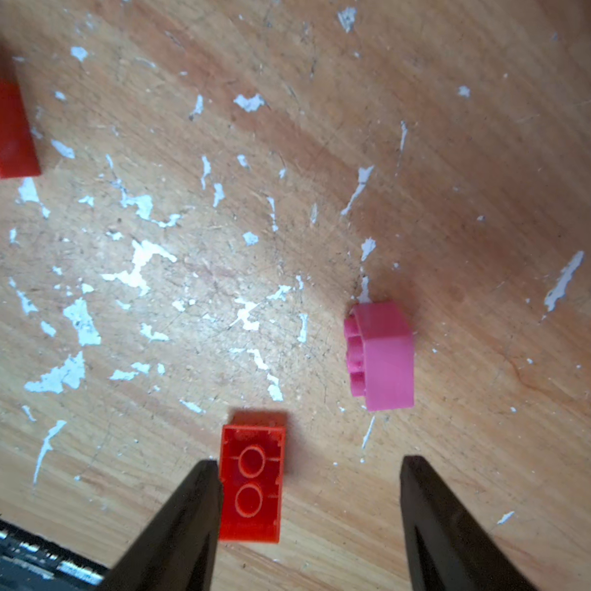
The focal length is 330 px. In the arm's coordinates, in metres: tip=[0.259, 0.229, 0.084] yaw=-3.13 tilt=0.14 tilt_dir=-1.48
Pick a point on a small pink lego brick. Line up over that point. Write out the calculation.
Small pink lego brick: pixel (377, 332)
Spot straight below the gripper: (314, 345)
Offset right in the picture ≈ 0.025 m
Offset up in the picture ≈ 0.021 m
Picture right, in the arm's axes = (cos(yaw), sin(yaw)) = (cos(-3.13), sin(-3.13)) = (-1.000, -0.012)
Picture up, in the arm's axes = (-sin(yaw), cos(yaw)) = (0.012, -1.000)
Move = offset right · picture right + offset up · picture up = 0.025 · (-1.000, -0.012) + 0.021 · (0.012, -1.000) = (-0.025, -0.021) m
Goal = tip + move = (0.259, 0.229) + (-0.025, -0.021) = (0.234, 0.208) m
Distance to move = √((-0.025)² + (-0.021)²) = 0.033 m
Lined up before the move (within 0.02 m)? 0.033 ≥ 0.02, so no
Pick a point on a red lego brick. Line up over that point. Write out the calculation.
Red lego brick: pixel (252, 445)
Spot straight below the gripper: (314, 345)
Offset right in the picture ≈ -0.032 m
Offset up in the picture ≈ -0.052 m
Picture right, in the arm's axes = (cos(yaw), sin(yaw)) = (cos(-3.13), sin(-3.13)) = (-1.000, -0.012)
Picture up, in the arm's axes = (-sin(yaw), cos(yaw)) = (0.012, -1.000)
Move = offset right · picture right + offset up · picture up = -0.032 · (-1.000, -0.012) + (-0.052) · (0.012, -1.000) = (0.031, 0.052) m
Goal = tip + move = (0.259, 0.229) + (0.031, 0.052) = (0.290, 0.281) m
Distance to move = √(0.031² + 0.052²) = 0.061 m
Lined up before the move (within 0.02 m)? 0.061 ≥ 0.02, so no
